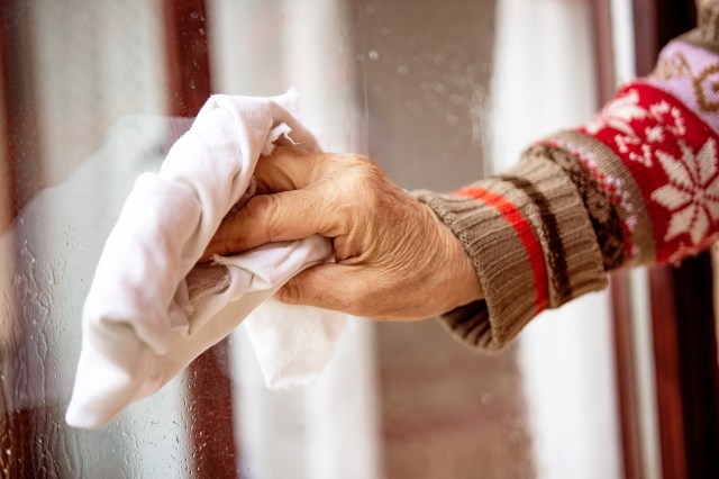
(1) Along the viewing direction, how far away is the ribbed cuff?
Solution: 0.623 meters
